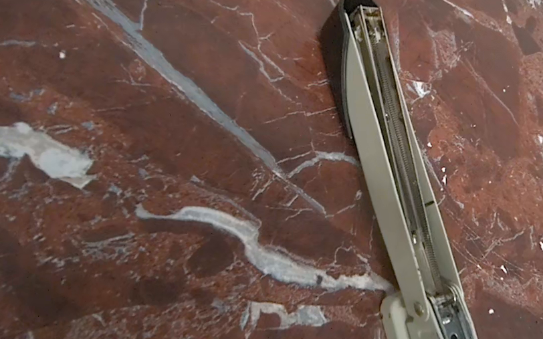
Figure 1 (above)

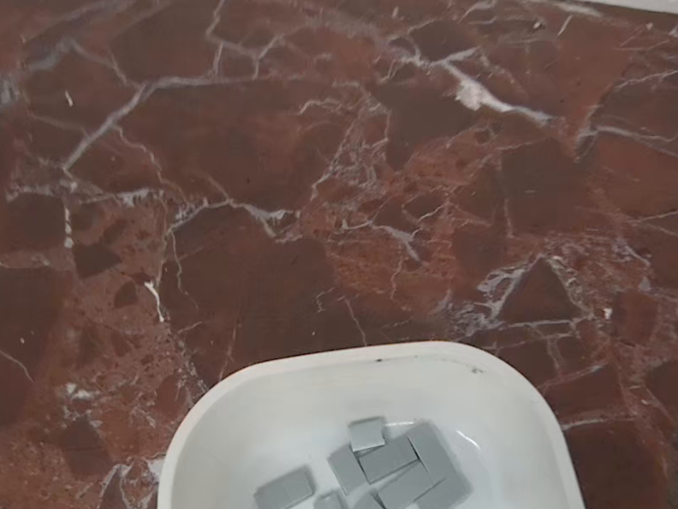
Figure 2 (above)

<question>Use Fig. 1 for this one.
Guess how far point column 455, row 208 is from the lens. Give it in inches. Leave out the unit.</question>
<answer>9.4</answer>
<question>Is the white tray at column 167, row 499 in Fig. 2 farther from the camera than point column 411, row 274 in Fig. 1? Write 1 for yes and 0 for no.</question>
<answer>1</answer>
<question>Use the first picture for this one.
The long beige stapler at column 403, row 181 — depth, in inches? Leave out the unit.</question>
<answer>7.8</answer>
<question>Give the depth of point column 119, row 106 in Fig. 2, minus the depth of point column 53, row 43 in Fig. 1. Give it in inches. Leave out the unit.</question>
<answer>8.8</answer>
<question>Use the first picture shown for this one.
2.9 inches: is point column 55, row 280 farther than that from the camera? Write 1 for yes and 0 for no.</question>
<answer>1</answer>
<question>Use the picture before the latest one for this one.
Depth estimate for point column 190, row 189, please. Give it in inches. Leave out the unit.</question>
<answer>7.5</answer>
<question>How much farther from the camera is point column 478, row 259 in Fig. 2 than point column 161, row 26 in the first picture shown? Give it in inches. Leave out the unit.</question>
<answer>5.5</answer>
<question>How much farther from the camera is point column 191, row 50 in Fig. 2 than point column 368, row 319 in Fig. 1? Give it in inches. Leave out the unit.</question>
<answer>9.2</answer>
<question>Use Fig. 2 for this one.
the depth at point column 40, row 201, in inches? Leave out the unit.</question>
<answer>14.8</answer>
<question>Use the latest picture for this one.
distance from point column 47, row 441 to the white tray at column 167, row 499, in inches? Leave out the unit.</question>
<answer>4.6</answer>
